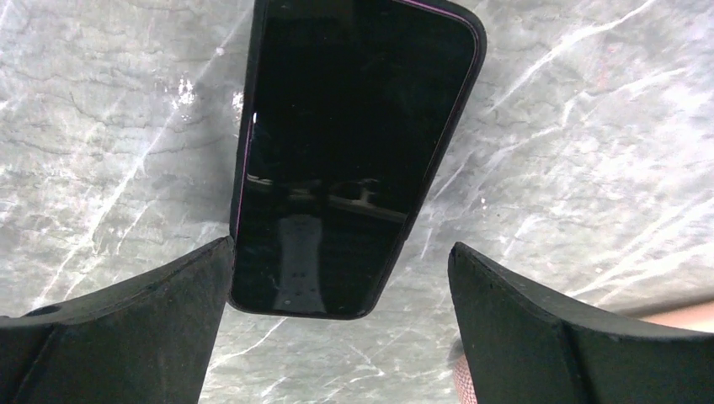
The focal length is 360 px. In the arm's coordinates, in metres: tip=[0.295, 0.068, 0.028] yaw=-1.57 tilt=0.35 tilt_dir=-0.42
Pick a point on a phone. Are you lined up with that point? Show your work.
Phone: pixel (365, 66)
Going straight down, the gripper lands at: (338, 229)
Offset right in the image: about 0.011 m
Offset up in the image: about 0.068 m
Image right, in the arm's axes = (cos(yaw), sin(yaw)) = (cos(-1.57), sin(-1.57)) = (0.001, -1.000)
Image up, in the arm's axes = (-sin(yaw), cos(yaw)) = (1.000, 0.001)
Move = offset right * image right + offset up * image up = 0.011 * (0.001, -1.000) + 0.068 * (1.000, 0.001) = (0.068, -0.011) m
Target = tip + move = (0.295, 0.068) + (0.068, -0.011) = (0.363, 0.057) m
Distance to move = sqrt(0.068^2 + (-0.011)^2) = 0.069 m
Lined up (within 0.02 m)? 0.069 >= 0.02, so no
